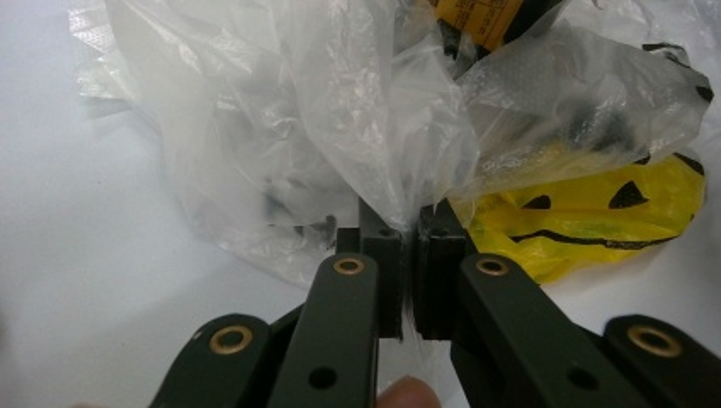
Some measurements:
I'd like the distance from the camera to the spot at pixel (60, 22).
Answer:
145 millimeters.
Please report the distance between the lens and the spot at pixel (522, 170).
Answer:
108 millimeters.
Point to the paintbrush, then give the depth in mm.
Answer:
Not in frame.
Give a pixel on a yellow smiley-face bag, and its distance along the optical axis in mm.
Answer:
(587, 218), 122 millimeters
